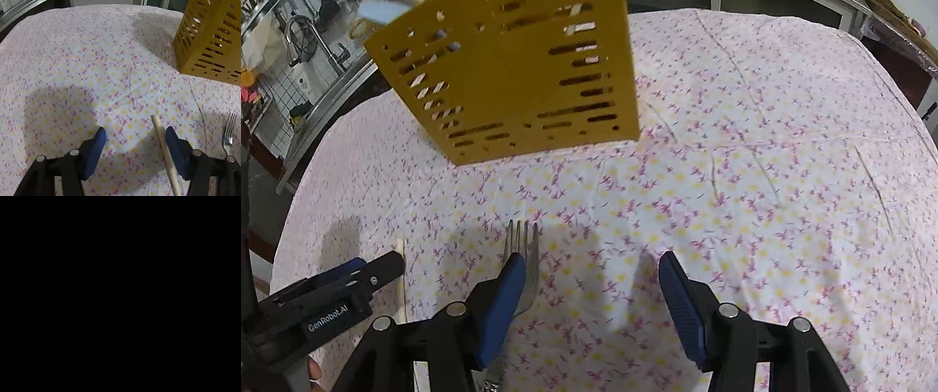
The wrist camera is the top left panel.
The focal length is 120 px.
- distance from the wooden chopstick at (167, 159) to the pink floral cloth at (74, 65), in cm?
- 16.2 cm
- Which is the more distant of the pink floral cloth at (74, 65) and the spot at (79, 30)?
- the spot at (79, 30)
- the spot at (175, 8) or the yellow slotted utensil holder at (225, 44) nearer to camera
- the yellow slotted utensil holder at (225, 44)
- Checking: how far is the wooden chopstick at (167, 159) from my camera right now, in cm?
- 10.8 cm
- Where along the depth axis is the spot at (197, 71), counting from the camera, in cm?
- 14.7 cm
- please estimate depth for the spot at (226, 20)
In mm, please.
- 69 mm
